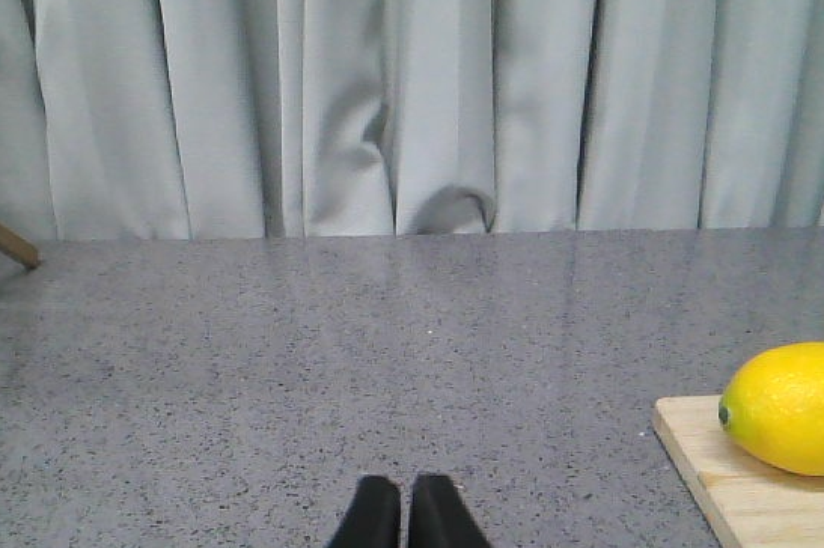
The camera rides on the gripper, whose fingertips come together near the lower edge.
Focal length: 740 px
### What forward advance puts the fingertips level with the yellow lemon? Measure in cm.
21.0

### do i go right to grab the yellow lemon?
Yes.

